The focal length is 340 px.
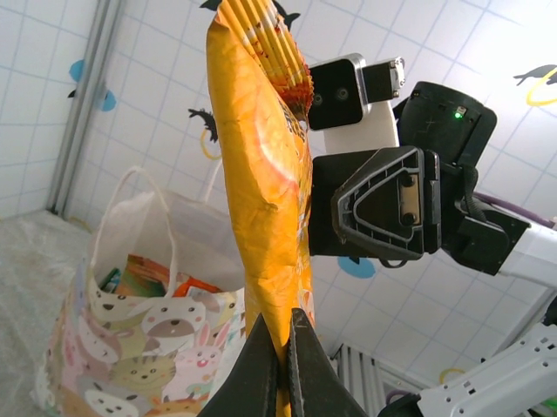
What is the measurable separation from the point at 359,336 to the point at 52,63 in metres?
0.83

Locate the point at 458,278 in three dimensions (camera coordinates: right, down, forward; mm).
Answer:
(368, 143, 697)

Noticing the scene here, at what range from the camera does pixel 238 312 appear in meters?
0.30

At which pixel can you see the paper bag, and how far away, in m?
(139, 349), 0.264 m

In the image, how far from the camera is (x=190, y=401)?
31.0cm

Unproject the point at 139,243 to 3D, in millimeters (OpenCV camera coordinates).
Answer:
(-181, 45, 443)

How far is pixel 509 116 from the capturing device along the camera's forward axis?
61.7 centimetres

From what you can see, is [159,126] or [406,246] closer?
[406,246]

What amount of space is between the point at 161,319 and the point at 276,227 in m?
0.22

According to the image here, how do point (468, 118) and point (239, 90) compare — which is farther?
point (468, 118)

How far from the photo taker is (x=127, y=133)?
2.422 feet

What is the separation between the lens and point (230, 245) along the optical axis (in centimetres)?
43.1

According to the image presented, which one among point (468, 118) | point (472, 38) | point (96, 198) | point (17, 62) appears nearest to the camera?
point (468, 118)

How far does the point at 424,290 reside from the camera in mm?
714

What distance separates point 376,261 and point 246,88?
2.285ft

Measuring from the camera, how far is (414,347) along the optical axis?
748 mm

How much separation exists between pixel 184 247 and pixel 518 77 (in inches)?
25.00

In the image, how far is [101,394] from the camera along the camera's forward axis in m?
0.29
